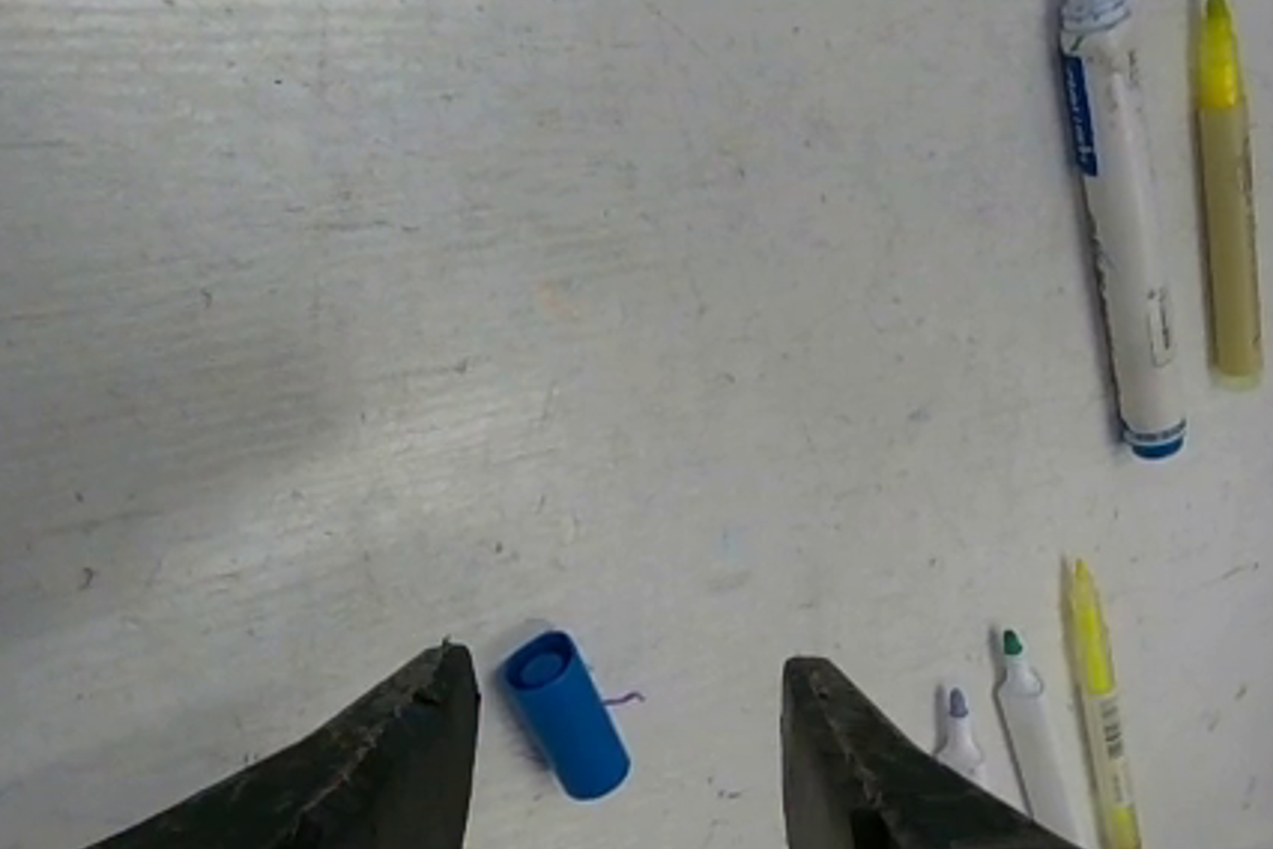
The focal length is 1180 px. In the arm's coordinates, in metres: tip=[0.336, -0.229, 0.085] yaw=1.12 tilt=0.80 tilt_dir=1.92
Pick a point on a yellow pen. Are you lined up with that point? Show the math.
Yellow pen: pixel (1220, 82)
Where the gripper would land if lowered vertically: (400, 534)
Error right in the image: about 0.208 m
Error up in the image: about 0.077 m
Image right, in the arm's axes = (cos(yaw), sin(yaw)) = (cos(1.12), sin(1.12)) = (0.436, 0.900)
Image up, in the arm's axes = (-sin(yaw), cos(yaw)) = (-0.900, 0.436)
Move = error right * image right + error up * image up = 0.208 * (0.436, 0.900) + 0.077 * (-0.900, 0.436) = (0.021, 0.221) m
New position = tip + move = (0.336, -0.229) + (0.021, 0.221) = (0.357, -0.008) m
Distance to move = sqrt(0.021^2 + 0.221^2) = 0.222 m
Lined up (within 0.02 m)? 0.222 >= 0.02, so no
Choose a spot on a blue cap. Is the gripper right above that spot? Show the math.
Blue cap: pixel (551, 686)
Where the gripper would land if lowered vertically: (400, 534)
Error right in the image: about 0.022 m
Error up in the image: about -0.031 m
Image right, in the arm's axes = (cos(yaw), sin(yaw)) = (cos(1.12), sin(1.12)) = (0.436, 0.900)
Image up, in the arm's axes = (-sin(yaw), cos(yaw)) = (-0.900, 0.436)
Move = error right * image right + error up * image up = 0.022 * (0.436, 0.900) + (-0.031) * (-0.900, 0.436) = (0.037, 0.006) m
New position = tip + move = (0.336, -0.229) + (0.037, 0.006) = (0.373, -0.223) m
Distance to move = sqrt(0.037^2 + 0.006^2) = 0.037 m
Lined up (within 0.02 m)? 0.037 >= 0.02, so no
